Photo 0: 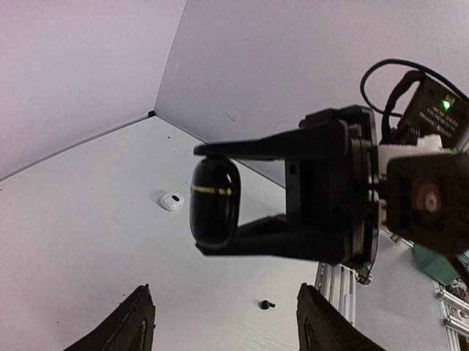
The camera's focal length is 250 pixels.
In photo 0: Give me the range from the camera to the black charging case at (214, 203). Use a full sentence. The black charging case at (214, 203) appears at a camera distance of 10.9 centimeters.
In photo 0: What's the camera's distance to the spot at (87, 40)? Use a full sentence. From where the picture was taken, the spot at (87, 40) is about 47.1 centimeters away.
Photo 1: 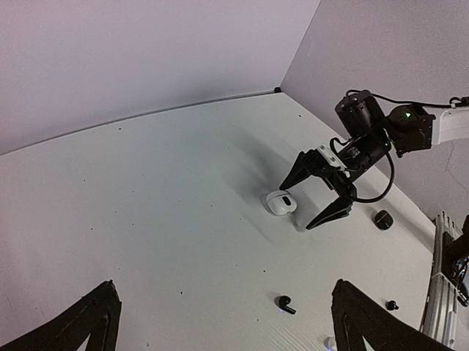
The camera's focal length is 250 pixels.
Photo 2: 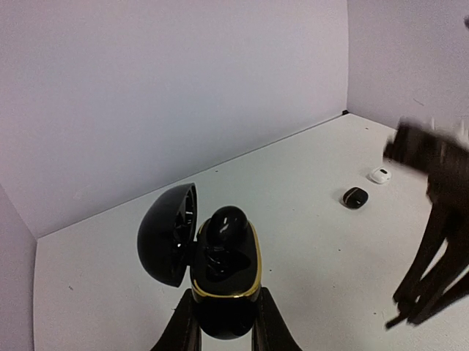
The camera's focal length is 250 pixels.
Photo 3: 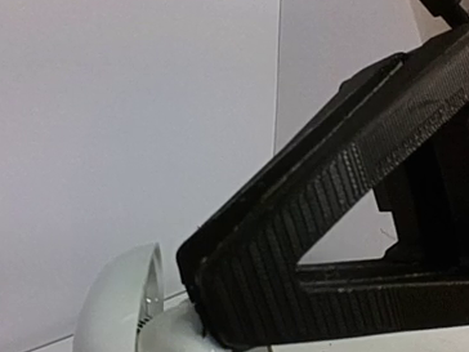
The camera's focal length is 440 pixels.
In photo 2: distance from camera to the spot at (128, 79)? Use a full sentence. The range from the camera to the spot at (128, 79) is 47.2 centimeters.
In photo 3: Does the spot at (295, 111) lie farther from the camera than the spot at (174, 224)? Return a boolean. true
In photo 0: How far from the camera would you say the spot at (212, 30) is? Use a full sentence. The distance between the lens and the spot at (212, 30) is 72.8 centimeters.
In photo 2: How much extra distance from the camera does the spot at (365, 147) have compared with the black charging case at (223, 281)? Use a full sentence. The spot at (365, 147) sits deeper in the scene than the black charging case at (223, 281), by 58.4 centimeters.
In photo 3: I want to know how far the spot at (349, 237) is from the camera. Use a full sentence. From the lens, the spot at (349, 237) is about 92.8 centimeters away.
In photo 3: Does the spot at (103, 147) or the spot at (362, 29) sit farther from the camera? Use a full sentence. Of the spot at (103, 147) and the spot at (362, 29), the one with the larger depth is the spot at (362, 29).
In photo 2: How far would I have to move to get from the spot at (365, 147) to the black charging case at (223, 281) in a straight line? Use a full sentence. The direct distance between the spot at (365, 147) and the black charging case at (223, 281) works out to 71.7 centimeters.
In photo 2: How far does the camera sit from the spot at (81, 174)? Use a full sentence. The spot at (81, 174) appears at a camera distance of 50.0 centimeters.
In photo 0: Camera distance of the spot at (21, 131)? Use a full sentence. From where the picture was taken, the spot at (21, 131) is about 42.8 centimeters away.
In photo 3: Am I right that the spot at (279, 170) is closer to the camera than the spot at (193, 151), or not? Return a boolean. true
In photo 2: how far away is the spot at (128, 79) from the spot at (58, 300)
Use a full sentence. As the crow flies, the spot at (58, 300) to the spot at (128, 79) is 45.6 centimeters.
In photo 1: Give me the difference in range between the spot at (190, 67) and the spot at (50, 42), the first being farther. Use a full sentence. The difference in camera distance, the spot at (190, 67) minus the spot at (50, 42), is 25.5 centimeters.
